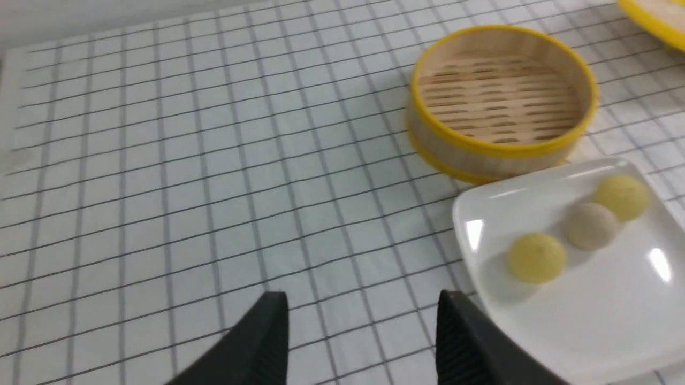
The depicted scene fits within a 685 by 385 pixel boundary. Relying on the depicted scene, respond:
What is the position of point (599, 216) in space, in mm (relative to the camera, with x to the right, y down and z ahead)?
(259, 18, 496)

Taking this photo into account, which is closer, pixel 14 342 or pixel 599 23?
pixel 14 342

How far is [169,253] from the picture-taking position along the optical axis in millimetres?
524

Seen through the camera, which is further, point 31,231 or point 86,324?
point 31,231

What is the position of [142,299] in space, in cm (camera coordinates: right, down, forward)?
(-20.6, 10.3, 49.2)

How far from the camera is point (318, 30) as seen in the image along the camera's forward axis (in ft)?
2.49

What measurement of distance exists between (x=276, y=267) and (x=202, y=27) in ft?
1.50

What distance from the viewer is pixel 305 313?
48.1 centimetres

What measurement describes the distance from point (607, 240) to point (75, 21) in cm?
79.5

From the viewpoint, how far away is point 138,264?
0.52 meters

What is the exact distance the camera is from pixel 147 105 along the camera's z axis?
2.178 feet

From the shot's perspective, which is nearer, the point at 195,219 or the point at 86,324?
the point at 86,324

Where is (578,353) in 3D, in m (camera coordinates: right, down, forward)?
(0.217, 0.144, 0.452)

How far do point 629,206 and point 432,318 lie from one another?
247 mm

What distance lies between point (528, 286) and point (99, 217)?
0.47 m

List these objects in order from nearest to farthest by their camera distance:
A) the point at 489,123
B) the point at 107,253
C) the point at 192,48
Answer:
the point at 107,253 < the point at 489,123 < the point at 192,48

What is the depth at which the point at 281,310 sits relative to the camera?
105 millimetres

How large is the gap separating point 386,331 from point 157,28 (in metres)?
0.60

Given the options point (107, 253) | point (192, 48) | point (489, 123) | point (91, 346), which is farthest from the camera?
point (192, 48)

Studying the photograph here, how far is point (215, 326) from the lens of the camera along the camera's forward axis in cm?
47.4

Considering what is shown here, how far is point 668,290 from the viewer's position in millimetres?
491

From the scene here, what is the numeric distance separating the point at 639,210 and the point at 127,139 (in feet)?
2.01

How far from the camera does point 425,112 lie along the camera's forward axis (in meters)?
0.55
